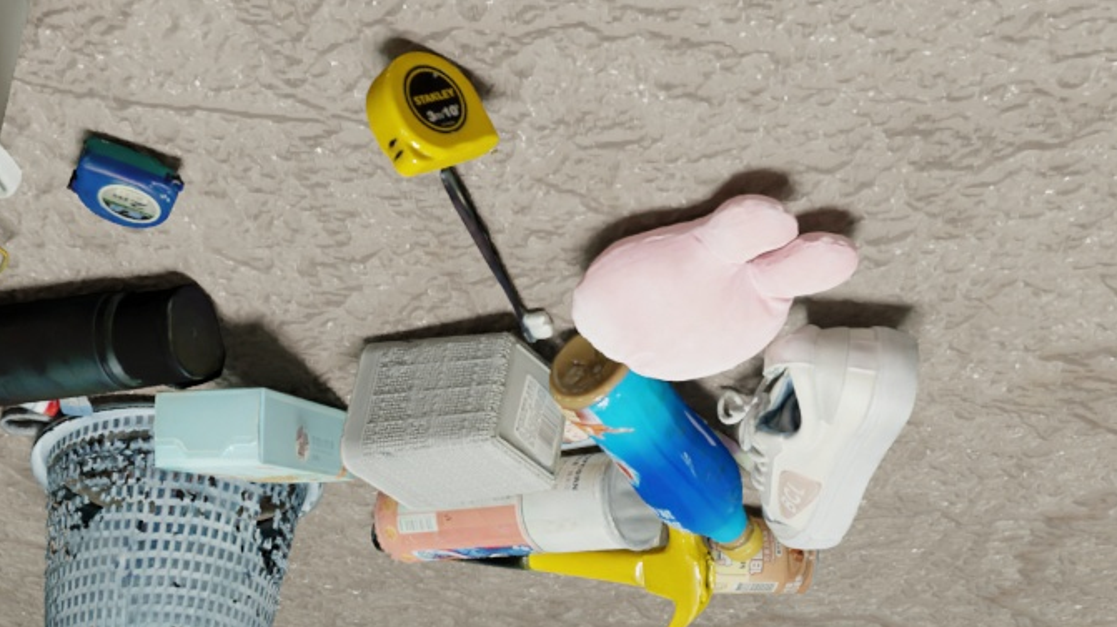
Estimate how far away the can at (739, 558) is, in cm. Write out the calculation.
Opposite edges: (637, 566), (815, 554)
Real size parallel to the image plane ≈ 13.5 cm
Size in the image = √((815 - 637)² + (566 - 554)²) = 178 px
Focal length ≈ 1530 px
Depth = focal length × real size / size in the image = 1530 × 13.5 / 178 = 116.0 cm
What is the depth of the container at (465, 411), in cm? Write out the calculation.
Opposite edges: (344, 422), (564, 422)
Real size parallel to the image plane ≈ 13.8 cm
Size in the image = 564 - 344 = 220 px
Depth = focal length × real size / size in the image = 1530 × 13.8 / 220 = 96.0 cm
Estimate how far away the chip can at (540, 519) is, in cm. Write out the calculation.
Opposite edges: (374, 532), (660, 519)
Real size parallel to the image plane ≈ 20.7 cm
Size in the image = √((660 - 374)² + (532 - 519)²) = 286 px
Depth = focal length × real size / size in the image = 1530 × 20.7 / 286 = 110.7 cm
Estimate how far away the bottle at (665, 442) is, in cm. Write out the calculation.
Opposite edges: (563, 343), (753, 541)
Real size parallel to the image plane ≈ 17.7 cm
Size in the image = √((753 - 563)² + (541 - 343)²) = 274 px
Depth = focal length × real size / size in the image = 1530 × 17.7 / 274 = 98.8 cm
